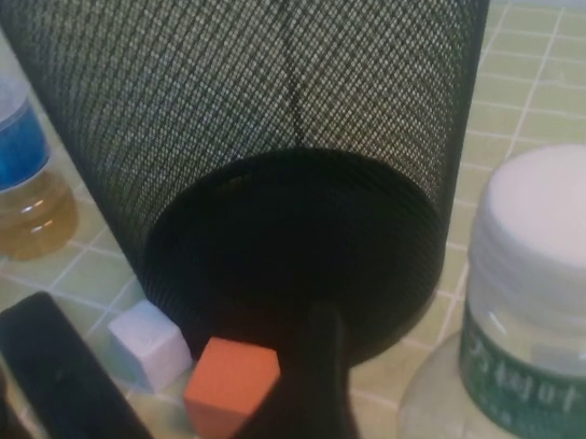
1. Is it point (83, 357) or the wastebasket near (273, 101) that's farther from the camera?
point (83, 357)
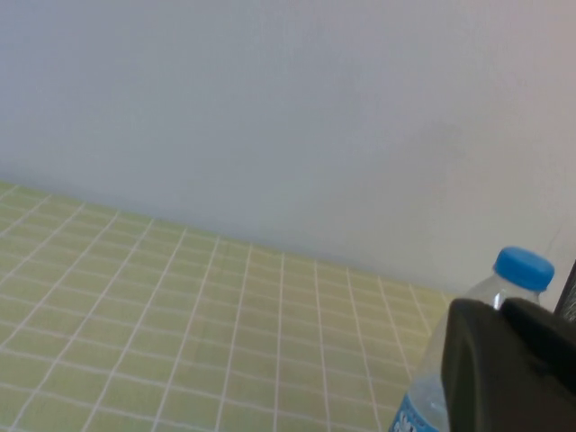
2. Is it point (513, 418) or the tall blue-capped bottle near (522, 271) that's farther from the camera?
tall blue-capped bottle near (522, 271)
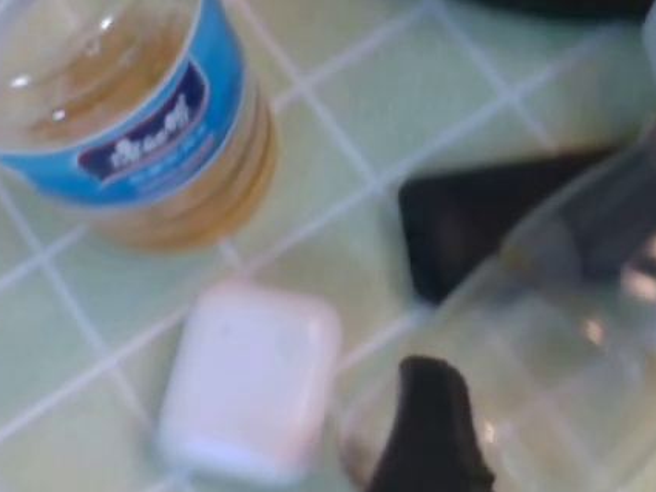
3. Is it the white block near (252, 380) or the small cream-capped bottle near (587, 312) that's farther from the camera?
white block
